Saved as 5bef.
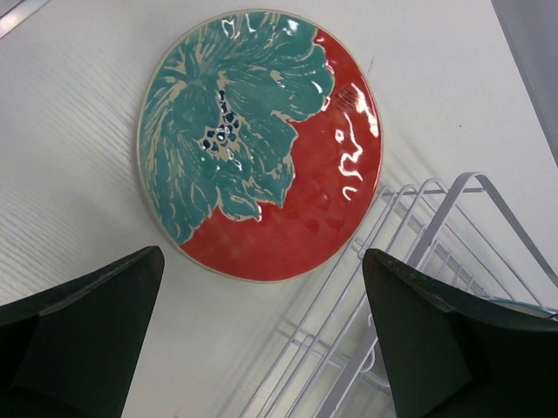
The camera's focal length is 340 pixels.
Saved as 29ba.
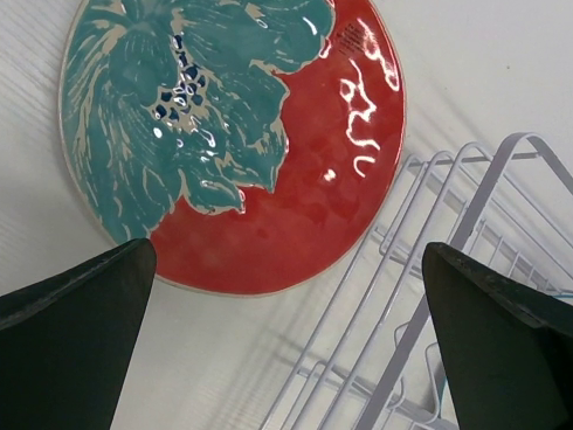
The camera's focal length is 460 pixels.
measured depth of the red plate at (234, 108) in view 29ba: 272 millimeters.
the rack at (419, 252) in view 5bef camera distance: 233 millimeters.
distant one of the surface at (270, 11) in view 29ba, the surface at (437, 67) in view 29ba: The surface at (437, 67) in view 29ba.
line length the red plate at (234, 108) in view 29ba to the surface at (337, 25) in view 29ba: 86 millimeters.
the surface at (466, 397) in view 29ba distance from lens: 111 millimeters.
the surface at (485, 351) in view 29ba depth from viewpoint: 99 millimeters.
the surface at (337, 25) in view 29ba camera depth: 285 millimeters.
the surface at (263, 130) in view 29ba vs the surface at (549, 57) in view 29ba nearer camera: The surface at (263, 130) in view 29ba.
